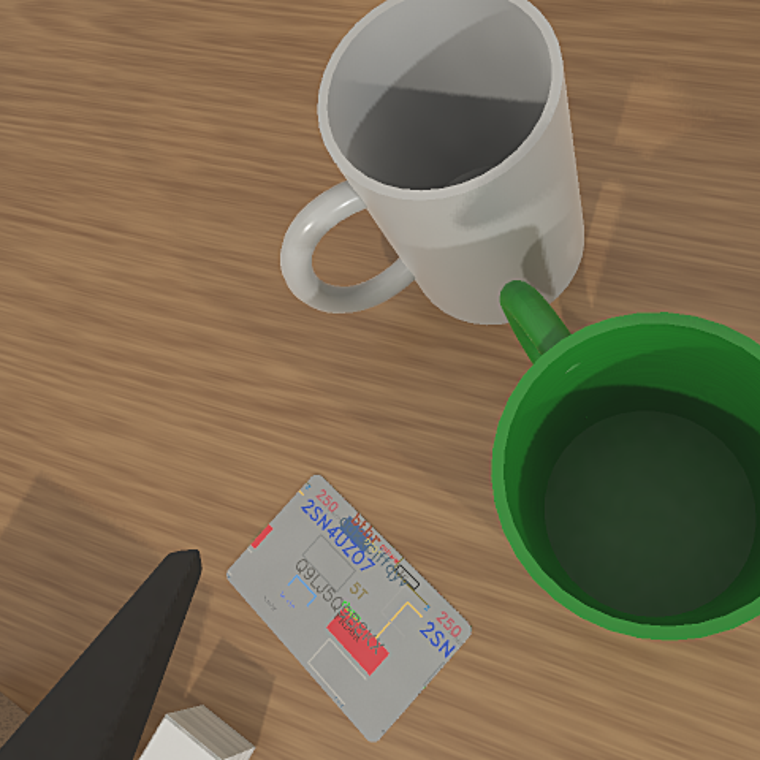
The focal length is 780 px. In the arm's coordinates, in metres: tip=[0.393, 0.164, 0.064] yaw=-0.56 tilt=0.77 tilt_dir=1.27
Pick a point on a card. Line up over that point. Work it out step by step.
Card: at (349, 607)
Spot straight below the gripper: (538, 570)
Error right in the image ≈ -0.082 m
Error up in the image ≈ -0.009 m
Image right, in the arm's axes = (cos(yaw), sin(yaw)) = (cos(-0.56), sin(-0.56)) = (0.847, -0.531)
Image up, in the arm's axes = (-sin(yaw), cos(yaw)) = (0.531, 0.847)
Move = error right · image right + error up · image up = -0.082 · (0.847, -0.531) + (-0.009) · (0.531, 0.847) = (-0.074, 0.036) m
New position = tip + move = (0.393, 0.164) + (-0.074, 0.036) = (0.319, 0.200) m
Length of the move = √((-0.074)² + 0.036²) = 0.082 m
Lined up already (within 0.02 m)? 0.082 ≥ 0.02, so no
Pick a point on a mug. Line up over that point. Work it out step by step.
Mug: at (657, 469)
Spot straight below the gripper: (538, 570)
Error right in the image ≈ 0.032 m
Error up in the image ≈ 0.038 m
Image right, in the arm's axes = (cos(yaw), sin(yaw)) = (cos(-0.56), sin(-0.56)) = (0.847, -0.531)
Image up, in the arm's axes = (-sin(yaw), cos(yaw)) = (0.531, 0.847)
Move = error right · image right + error up · image up = 0.032 · (0.847, -0.531) + 0.038 · (0.531, 0.847) = (0.047, 0.015) m
New position = tip + move = (0.393, 0.164) + (0.047, 0.015) = (0.440, 0.179) m
Length of the move = √(0.047² + 0.015²) = 0.049 m
Lined up already (within 0.02 m)? 0.049 ≥ 0.02, so no
